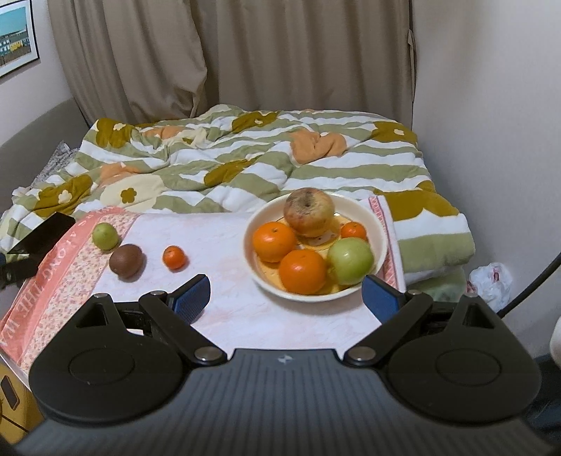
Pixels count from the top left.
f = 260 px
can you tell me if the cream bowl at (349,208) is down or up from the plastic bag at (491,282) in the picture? Up.
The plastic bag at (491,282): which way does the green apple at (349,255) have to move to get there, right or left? Right.
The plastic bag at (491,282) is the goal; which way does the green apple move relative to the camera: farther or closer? Farther.
